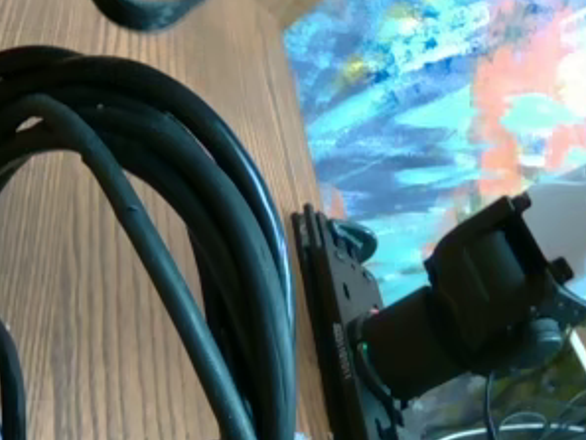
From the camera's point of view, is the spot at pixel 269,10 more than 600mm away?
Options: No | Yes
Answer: Yes
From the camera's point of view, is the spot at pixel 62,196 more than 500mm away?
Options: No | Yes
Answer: No
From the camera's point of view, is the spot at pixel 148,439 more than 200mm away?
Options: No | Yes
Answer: Yes
